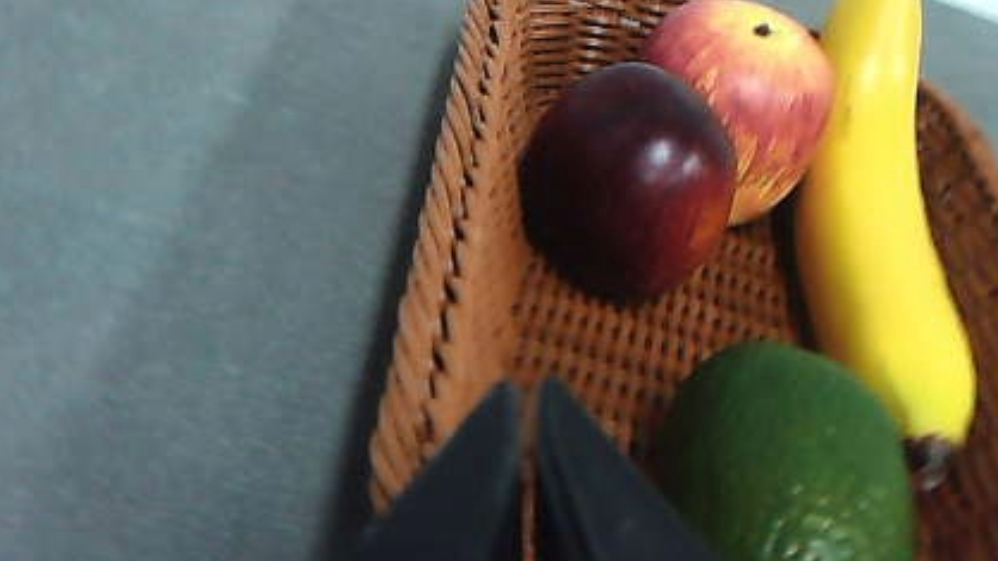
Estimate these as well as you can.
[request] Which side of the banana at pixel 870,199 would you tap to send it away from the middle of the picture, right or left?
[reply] left
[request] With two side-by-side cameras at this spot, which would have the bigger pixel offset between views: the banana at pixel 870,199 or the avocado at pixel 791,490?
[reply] the avocado
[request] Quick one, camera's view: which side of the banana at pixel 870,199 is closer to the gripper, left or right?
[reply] left
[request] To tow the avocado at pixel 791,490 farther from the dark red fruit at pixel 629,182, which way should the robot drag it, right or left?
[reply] right
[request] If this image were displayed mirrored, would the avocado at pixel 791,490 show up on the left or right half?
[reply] left
